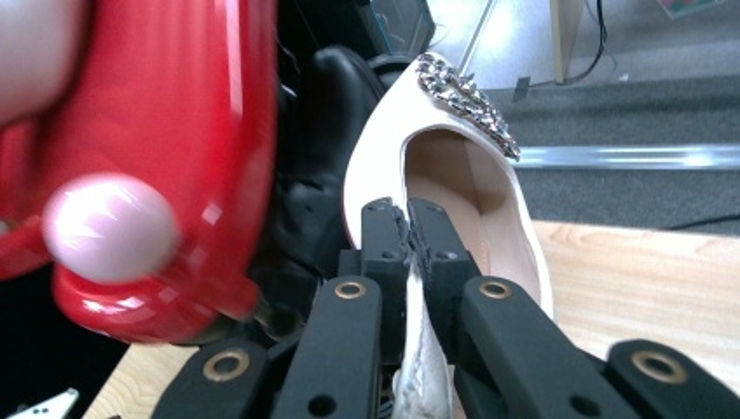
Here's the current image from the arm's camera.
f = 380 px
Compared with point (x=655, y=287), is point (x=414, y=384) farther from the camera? no
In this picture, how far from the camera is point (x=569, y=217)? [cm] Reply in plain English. The picture puts point (x=569, y=217) at a depth of 113.0 cm.
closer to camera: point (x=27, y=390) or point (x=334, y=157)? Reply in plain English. Of point (x=27, y=390) and point (x=334, y=157), the one in front from the camera's view is point (x=334, y=157).
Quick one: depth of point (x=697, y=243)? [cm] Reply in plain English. Along the camera's viewing axis, point (x=697, y=243) is 35.3 cm out.
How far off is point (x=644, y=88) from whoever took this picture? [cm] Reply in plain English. The distance between the lens and point (x=644, y=88) is 129.2 cm.
